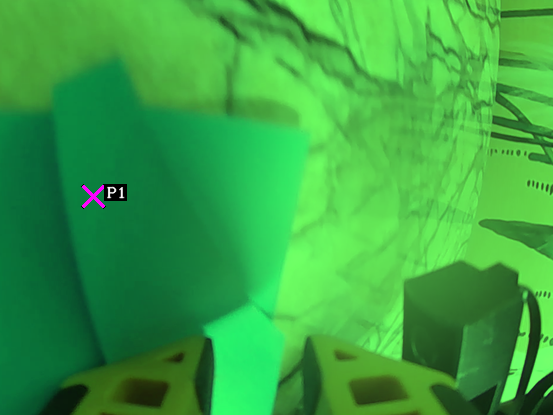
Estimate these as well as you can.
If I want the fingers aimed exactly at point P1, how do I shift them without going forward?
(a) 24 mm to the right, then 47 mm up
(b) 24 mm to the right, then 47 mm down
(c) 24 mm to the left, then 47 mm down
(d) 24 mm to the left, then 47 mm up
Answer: (d) 24 mm to the left, then 47 mm up
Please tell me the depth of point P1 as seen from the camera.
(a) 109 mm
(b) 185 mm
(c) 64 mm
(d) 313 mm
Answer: (c) 64 mm
